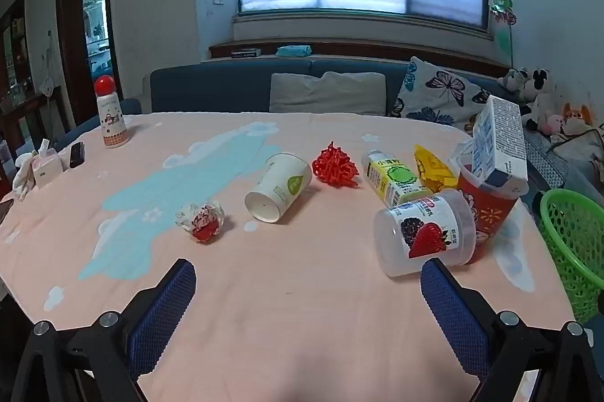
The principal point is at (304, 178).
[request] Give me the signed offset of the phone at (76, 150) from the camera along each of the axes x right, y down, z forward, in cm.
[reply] (-64.2, -9.2, 57.9)
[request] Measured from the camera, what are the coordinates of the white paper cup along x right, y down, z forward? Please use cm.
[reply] (-2.3, -0.9, 36.2)
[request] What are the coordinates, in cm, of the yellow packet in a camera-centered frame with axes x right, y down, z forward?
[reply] (17.5, -1.1, 34.5)
